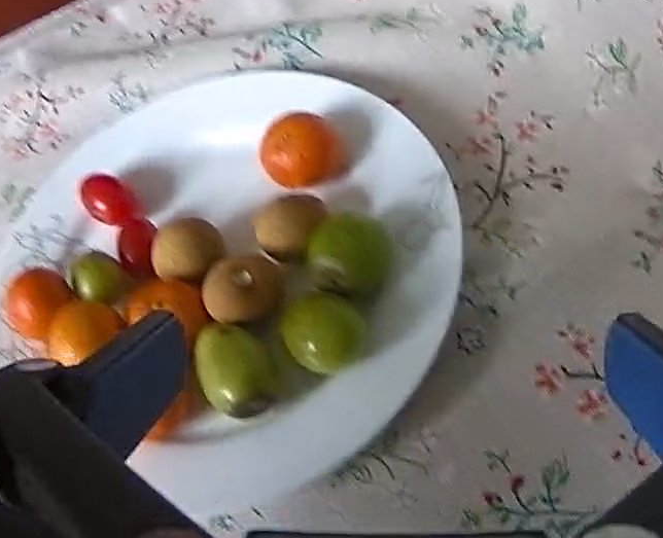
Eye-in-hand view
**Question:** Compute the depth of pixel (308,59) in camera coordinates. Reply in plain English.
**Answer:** The camera is separated from pixel (308,59) by 360 millimeters.

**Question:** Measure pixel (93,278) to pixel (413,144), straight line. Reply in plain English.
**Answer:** The 3D distance between pixel (93,278) and pixel (413,144) comes to 139 millimeters.

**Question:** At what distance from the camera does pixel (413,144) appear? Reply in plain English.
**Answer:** Pixel (413,144) is at a depth of 306 millimeters.

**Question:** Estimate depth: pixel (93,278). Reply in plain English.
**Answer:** The camera is separated from pixel (93,278) by 294 millimeters.

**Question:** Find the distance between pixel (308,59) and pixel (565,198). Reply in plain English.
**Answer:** The real-world distance between pixel (308,59) and pixel (565,198) is approximately 145 millimeters.

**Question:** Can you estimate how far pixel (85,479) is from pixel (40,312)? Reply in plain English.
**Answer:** Pixel (40,312) and pixel (85,479) sit about 234 millimeters from each other.

